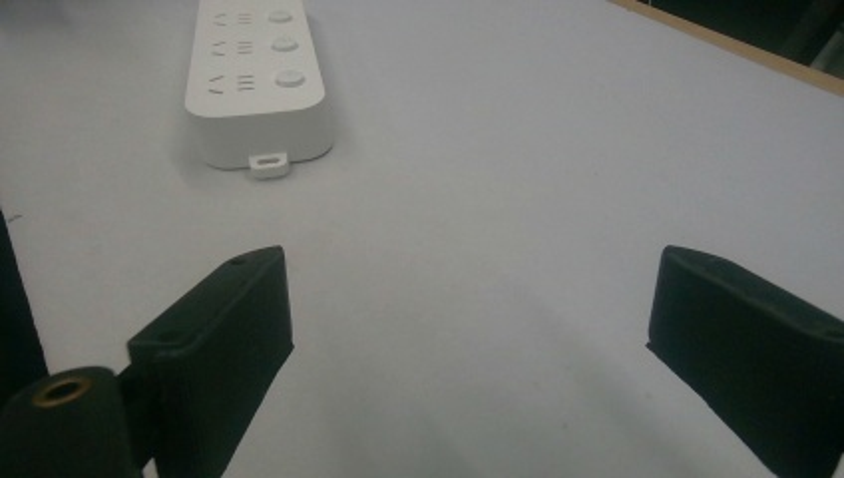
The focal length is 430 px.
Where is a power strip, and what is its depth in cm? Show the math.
Position in the image: (255, 104)
Endpoints: (188, 89), (323, 89)
Span in the image = 323 − 188 = 135 px
Physical span ≈ 6.7 cm
Depth = focal length × physical span ÷ span in the image = 430 × 6.7 ÷ 135 = 21.3 cm
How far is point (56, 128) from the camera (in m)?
0.236
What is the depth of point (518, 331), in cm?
17.1
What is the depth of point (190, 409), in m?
0.058
